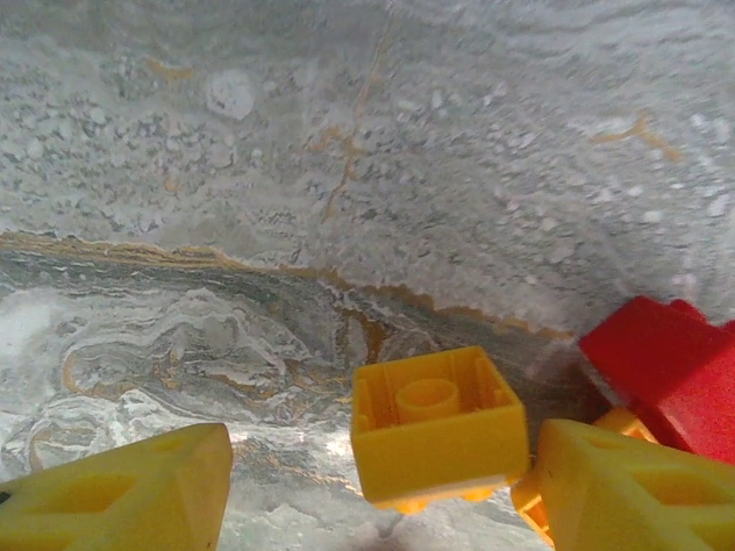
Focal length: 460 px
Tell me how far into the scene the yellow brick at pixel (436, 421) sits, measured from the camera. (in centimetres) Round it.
I'd say 8 centimetres.
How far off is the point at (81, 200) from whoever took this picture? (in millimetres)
103 millimetres or so.
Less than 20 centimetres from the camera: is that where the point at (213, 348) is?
yes
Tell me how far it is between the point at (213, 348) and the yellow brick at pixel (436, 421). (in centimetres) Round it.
It comes to 6 centimetres.
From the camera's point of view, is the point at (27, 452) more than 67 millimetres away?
yes
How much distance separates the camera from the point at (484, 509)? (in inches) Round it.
Roughly 5 inches from the viewpoint.
